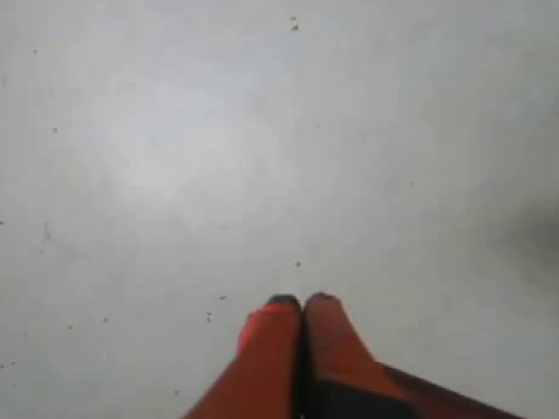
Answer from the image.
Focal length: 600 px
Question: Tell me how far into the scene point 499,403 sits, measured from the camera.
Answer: 0.199 meters

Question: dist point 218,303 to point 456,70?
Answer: 0.125 meters

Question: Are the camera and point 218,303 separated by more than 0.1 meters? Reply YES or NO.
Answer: YES

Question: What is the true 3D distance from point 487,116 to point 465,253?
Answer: 0.044 meters

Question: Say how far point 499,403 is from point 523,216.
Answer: 0.066 meters

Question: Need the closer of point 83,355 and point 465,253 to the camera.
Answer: Point 465,253

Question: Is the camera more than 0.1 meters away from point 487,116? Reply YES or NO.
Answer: YES

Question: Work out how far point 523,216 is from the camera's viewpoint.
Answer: 0.174 meters

